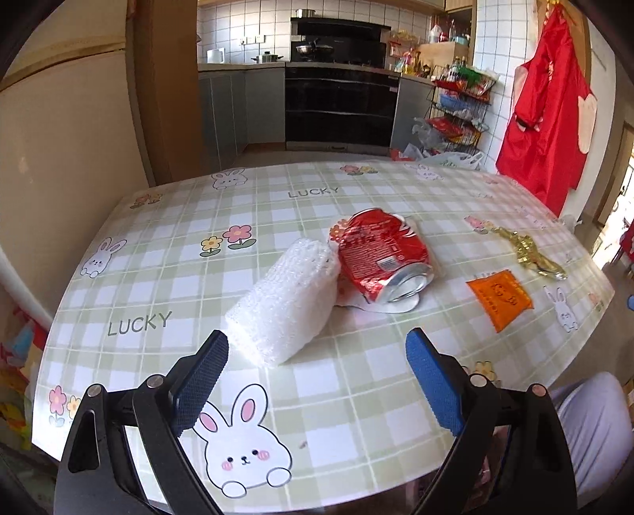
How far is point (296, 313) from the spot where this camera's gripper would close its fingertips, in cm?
5.6

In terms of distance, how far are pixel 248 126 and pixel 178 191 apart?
1.69m

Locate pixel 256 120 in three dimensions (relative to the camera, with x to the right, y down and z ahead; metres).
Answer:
(-0.489, -1.181, 1.727)

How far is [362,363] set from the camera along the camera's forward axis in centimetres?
20.2

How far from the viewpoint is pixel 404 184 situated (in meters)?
0.47

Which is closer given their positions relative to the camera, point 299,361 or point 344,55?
point 299,361

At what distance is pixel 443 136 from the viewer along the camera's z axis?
131.6 centimetres

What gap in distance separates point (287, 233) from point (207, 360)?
0.26 metres

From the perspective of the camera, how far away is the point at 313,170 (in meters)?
0.49

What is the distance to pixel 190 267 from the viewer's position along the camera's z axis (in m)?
0.28

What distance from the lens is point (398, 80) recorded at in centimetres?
146.6

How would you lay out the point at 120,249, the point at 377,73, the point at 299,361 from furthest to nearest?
the point at 377,73 → the point at 120,249 → the point at 299,361

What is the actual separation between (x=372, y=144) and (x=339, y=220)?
189.8 cm

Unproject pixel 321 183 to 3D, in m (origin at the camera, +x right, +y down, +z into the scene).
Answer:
(0.011, -0.152, 0.446)

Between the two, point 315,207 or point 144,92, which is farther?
point 144,92

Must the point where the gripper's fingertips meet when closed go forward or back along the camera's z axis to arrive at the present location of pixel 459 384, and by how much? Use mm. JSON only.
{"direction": "back", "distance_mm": 63}

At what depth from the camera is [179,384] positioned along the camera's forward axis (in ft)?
0.22

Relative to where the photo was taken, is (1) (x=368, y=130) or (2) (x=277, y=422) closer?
(2) (x=277, y=422)

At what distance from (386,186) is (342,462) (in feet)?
1.49

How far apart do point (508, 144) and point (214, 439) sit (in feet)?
4.52

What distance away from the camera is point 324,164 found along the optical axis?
1.702 feet

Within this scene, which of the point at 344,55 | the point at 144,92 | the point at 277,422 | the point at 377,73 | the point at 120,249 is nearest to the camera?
the point at 277,422

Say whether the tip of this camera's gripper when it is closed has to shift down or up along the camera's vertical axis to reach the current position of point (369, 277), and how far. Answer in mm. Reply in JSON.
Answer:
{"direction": "up", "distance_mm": 22}

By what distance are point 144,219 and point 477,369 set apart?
536 mm

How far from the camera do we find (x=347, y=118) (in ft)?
5.73

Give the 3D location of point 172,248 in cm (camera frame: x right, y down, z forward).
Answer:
(-20.2, -2.0, 30.2)

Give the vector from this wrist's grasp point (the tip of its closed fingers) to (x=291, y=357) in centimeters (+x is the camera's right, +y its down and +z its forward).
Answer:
(-2.1, 4.9, 7.5)
